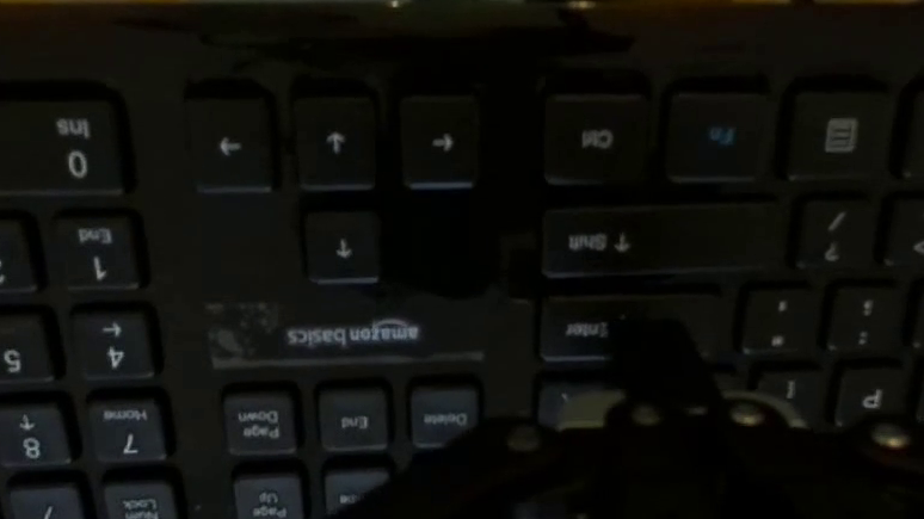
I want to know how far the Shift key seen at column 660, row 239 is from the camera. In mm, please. approx. 176 millimetres
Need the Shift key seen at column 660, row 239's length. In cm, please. approx. 4.9 centimetres
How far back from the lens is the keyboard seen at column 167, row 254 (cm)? approx. 16.9 centimetres
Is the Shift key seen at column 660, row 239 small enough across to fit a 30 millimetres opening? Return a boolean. true
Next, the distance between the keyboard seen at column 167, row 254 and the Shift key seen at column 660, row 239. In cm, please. approx. 9.7 centimetres
